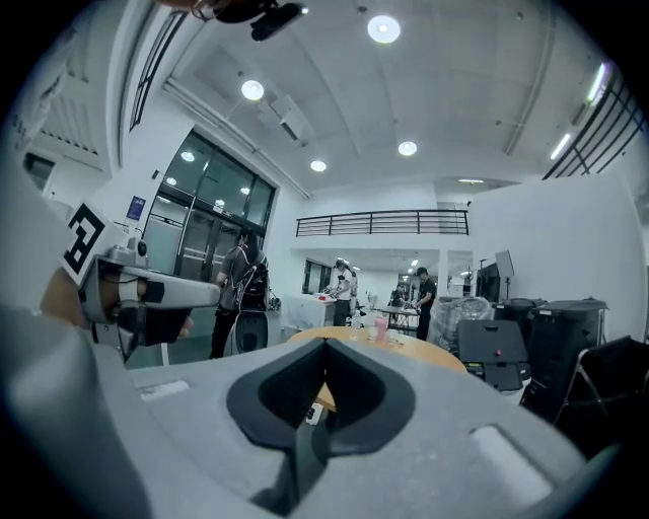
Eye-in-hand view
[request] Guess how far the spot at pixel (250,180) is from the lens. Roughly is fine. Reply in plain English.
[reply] The camera sees the spot at pixel (250,180) at a depth of 15 feet.
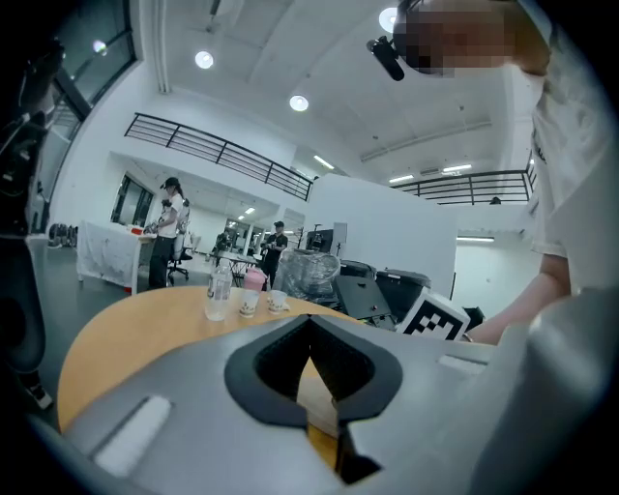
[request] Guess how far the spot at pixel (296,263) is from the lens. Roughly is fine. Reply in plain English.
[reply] The camera sees the spot at pixel (296,263) at a depth of 5 feet.
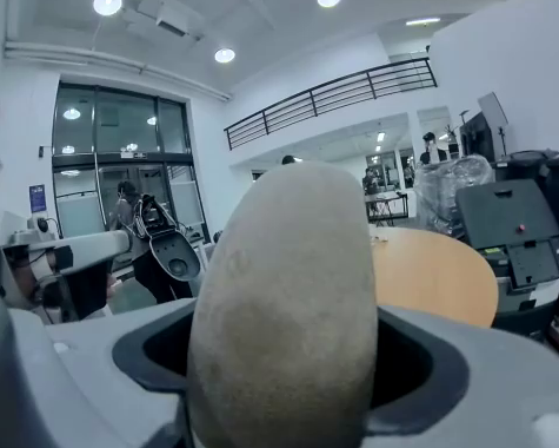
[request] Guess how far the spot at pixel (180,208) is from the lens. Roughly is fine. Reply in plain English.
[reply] The camera sees the spot at pixel (180,208) at a depth of 14 feet.
